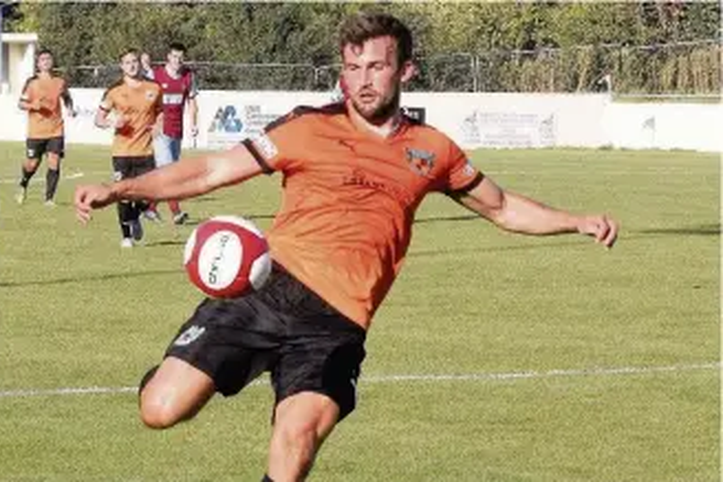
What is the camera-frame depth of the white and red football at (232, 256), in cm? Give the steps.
Edge pixels: (182, 258), (271, 258)
Physical size parallel to the image plane ≈ 32.3 cm
Apparent size = 271 - 182 = 89 px
Focal length ≈ 2420 px
Depth = focal length × physical size / apparent size = 2420 × 32.3 / 89 = 878.3 cm
